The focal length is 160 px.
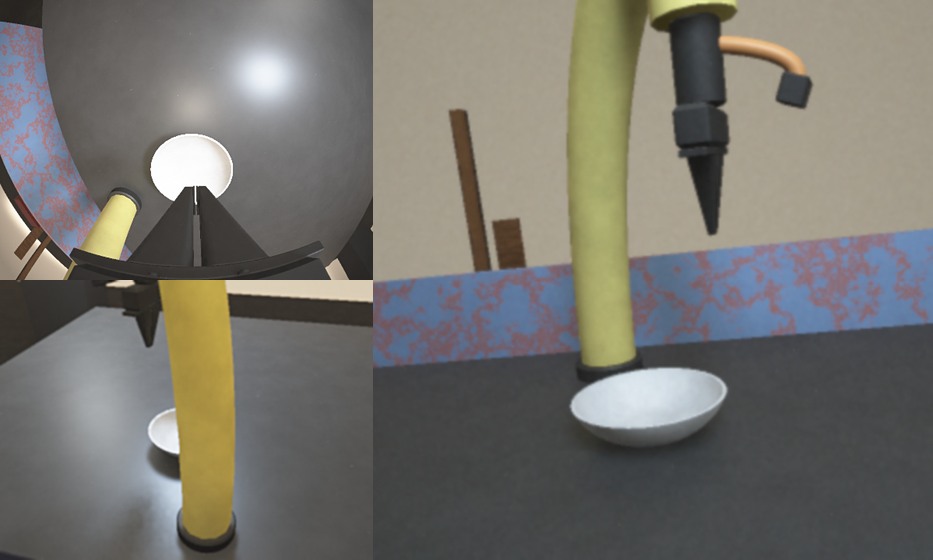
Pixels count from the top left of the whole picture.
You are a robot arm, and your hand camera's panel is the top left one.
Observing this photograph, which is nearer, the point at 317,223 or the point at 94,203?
the point at 317,223

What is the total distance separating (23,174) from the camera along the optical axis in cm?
30.1

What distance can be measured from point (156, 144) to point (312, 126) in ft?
1.15

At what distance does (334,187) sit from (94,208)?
950 mm

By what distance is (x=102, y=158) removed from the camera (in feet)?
1.09

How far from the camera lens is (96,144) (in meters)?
0.32

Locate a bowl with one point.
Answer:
[191, 166]

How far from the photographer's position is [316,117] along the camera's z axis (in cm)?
27.5

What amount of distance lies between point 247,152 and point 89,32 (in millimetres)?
424

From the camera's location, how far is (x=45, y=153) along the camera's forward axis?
1.351 feet

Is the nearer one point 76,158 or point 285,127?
point 285,127

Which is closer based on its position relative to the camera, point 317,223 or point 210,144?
point 210,144

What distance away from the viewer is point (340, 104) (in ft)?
0.84

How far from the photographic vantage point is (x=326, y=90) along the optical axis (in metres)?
0.25

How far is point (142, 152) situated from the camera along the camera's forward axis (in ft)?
1.06

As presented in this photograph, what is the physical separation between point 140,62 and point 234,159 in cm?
26.6

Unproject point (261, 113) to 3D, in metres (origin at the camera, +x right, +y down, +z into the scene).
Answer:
(0.145, -0.051, 0.283)

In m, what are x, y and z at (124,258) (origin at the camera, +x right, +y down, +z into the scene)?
(-0.346, 0.653, 0.661)
